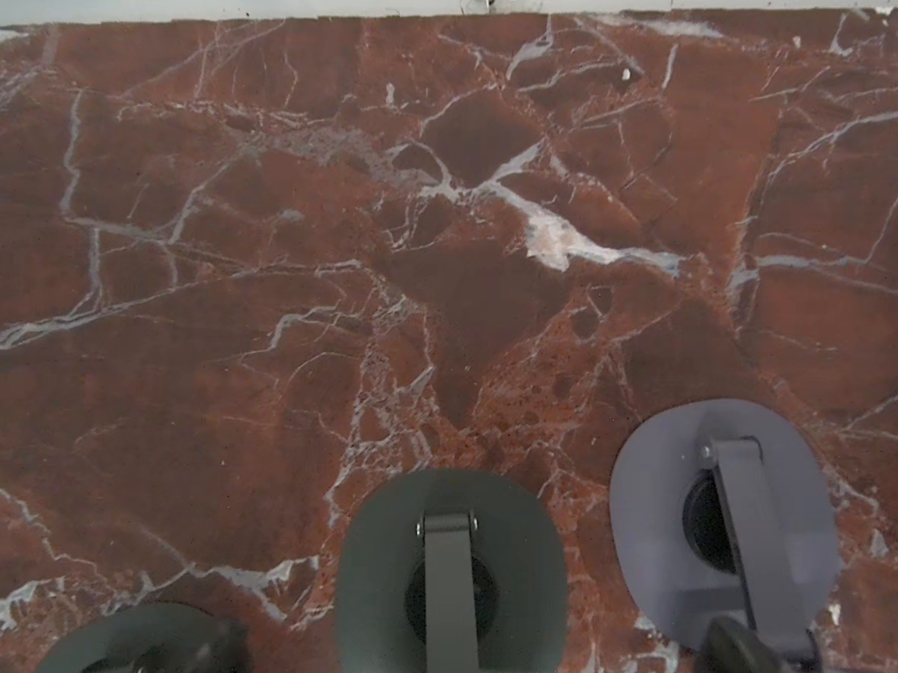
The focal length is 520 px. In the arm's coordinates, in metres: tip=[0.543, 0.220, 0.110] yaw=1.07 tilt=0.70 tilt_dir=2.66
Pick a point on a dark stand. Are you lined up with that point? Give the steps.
Dark stand: at (451, 591)
Where the gripper would land if lowered vertically: (465, 573)
Offset right in the image ≈ -0.004 m
Offset up in the image ≈ -0.005 m
Image right, in the arm's axes = (cos(yaw), sin(yaw)) = (cos(1.07), sin(1.07)) = (0.480, 0.877)
Image up, in the arm's axes = (-sin(yaw), cos(yaw)) = (-0.877, 0.480)
Move = offset right × image right + offset up × image up = -0.004 × (0.480, 0.877) + (-0.005) × (-0.877, 0.480) = (0.002, -0.006) m
New position = tip + move = (0.543, 0.220) + (0.002, -0.006) = (0.545, 0.214) m
Distance to move = √(0.002² + (-0.006)²) = 0.006 m
Lined up (within 0.02 m)? 0.006 < 0.02, so yes
